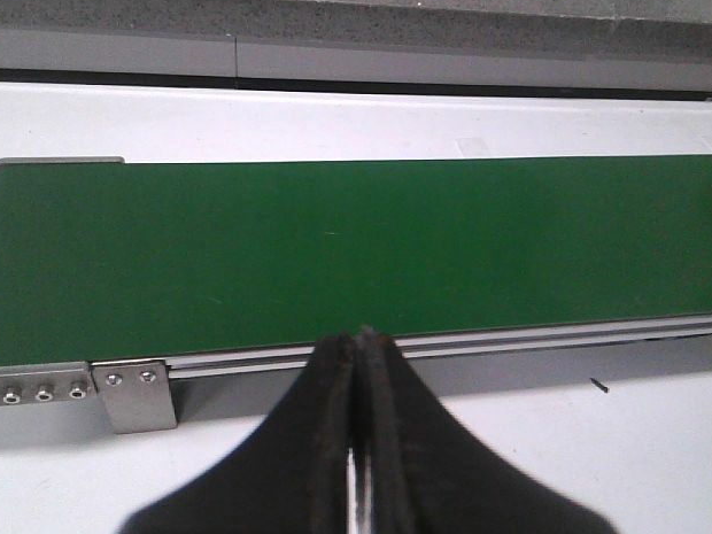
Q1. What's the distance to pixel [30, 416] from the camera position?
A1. 0.326 meters.

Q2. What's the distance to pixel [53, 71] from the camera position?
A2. 0.535 meters.

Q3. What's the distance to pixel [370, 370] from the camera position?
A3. 0.098 meters.

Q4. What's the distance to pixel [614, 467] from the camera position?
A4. 0.349 meters.

